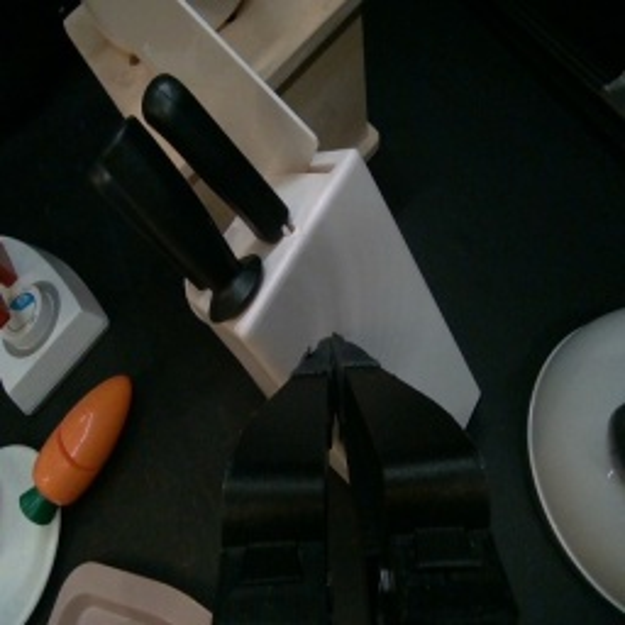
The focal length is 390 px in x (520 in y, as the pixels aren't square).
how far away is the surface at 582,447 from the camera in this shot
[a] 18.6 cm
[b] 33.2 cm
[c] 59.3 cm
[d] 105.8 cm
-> a
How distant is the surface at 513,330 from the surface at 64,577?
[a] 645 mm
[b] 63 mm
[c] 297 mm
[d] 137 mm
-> c
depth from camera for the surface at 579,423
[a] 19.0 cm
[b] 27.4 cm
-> a
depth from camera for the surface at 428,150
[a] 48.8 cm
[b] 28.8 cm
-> b
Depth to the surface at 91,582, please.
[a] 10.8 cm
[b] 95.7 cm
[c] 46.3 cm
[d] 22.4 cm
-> d
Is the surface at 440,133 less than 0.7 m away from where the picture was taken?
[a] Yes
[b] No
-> a
